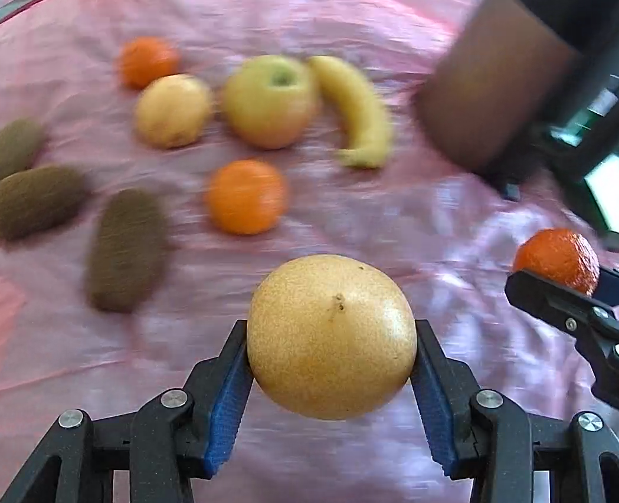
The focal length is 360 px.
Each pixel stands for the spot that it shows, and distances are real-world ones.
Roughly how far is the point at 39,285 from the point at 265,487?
0.161 meters

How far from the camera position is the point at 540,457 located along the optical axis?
2.37 inches

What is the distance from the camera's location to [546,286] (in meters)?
0.128

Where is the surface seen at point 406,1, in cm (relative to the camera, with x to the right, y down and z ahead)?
(13.1, -34.5, 40.1)

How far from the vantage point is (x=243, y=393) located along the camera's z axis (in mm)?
96

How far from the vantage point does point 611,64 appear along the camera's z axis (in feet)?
0.504

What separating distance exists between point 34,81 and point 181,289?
0.778ft

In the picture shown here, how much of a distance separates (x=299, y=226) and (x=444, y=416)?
0.547 feet

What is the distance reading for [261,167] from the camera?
21.2 cm

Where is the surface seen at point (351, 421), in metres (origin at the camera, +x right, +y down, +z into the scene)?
(0.020, 0.084, 0.164)

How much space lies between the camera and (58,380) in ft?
0.468

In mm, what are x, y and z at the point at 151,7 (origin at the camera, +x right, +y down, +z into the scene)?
(-156, -232, 268)

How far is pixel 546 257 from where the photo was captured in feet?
0.464

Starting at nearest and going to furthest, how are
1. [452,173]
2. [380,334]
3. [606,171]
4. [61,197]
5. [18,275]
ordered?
[380,334] < [18,275] < [61,197] < [452,173] < [606,171]

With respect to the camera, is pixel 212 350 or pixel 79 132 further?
pixel 79 132

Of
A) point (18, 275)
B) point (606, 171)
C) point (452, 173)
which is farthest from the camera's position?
point (606, 171)

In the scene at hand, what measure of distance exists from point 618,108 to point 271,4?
334mm

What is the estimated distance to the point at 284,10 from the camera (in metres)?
0.313

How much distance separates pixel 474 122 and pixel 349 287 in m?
0.242

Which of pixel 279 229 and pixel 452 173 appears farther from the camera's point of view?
pixel 452 173

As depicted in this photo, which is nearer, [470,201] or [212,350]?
[212,350]

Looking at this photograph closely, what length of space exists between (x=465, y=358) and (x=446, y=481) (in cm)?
7.4

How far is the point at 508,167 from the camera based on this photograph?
0.907ft
